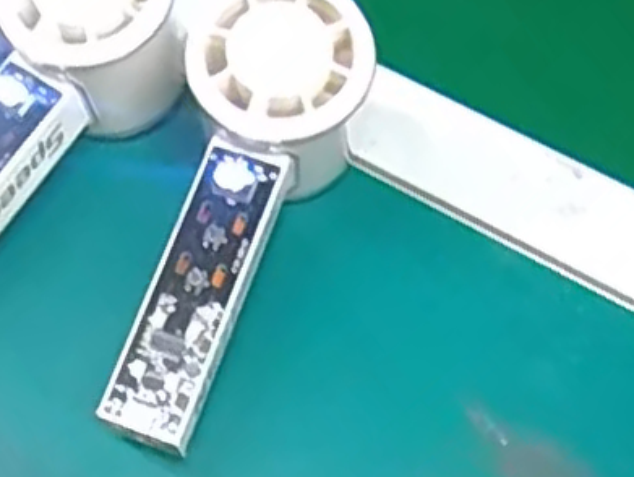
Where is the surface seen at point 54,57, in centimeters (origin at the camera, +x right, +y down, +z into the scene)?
(-8.3, -5.7, 31.3)

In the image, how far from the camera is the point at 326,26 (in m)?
0.317

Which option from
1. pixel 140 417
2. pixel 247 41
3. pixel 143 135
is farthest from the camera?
pixel 143 135

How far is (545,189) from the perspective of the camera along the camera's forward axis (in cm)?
36.2

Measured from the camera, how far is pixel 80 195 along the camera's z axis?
0.348 meters

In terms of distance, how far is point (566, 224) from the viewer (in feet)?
1.167

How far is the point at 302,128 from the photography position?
30.7 centimetres

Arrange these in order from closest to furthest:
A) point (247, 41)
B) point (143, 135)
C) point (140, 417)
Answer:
1. point (140, 417)
2. point (247, 41)
3. point (143, 135)

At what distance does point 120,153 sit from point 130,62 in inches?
1.65

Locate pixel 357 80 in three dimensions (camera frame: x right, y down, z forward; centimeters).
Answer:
(1.2, -4.8, 31.2)

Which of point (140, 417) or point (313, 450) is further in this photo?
point (313, 450)

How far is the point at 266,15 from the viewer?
0.316m

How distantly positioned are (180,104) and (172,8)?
0.048 metres

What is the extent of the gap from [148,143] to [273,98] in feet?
0.233

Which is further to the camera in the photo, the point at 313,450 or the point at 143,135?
the point at 143,135

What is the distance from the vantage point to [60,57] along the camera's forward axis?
31.3cm

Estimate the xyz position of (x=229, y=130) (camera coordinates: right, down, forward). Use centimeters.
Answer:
(-2.7, -3.3, 31.1)

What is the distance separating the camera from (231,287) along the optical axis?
0.301 meters

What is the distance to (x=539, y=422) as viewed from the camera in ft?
1.064

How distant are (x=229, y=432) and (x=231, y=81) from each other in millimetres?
110

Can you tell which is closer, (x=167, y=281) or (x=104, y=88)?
(x=167, y=281)

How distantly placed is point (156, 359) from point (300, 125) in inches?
3.27

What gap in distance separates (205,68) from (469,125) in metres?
0.111
